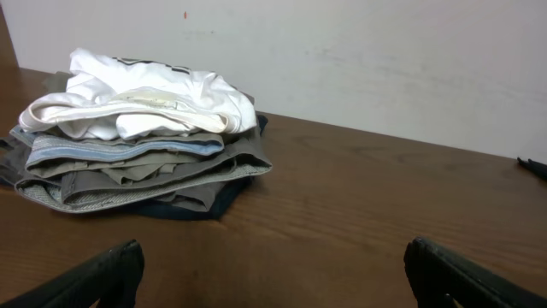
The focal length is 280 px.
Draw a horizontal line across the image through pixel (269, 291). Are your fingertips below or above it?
above

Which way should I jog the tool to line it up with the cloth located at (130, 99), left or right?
left

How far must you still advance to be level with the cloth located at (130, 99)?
about 23.1 centimetres

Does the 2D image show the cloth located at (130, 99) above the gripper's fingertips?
yes

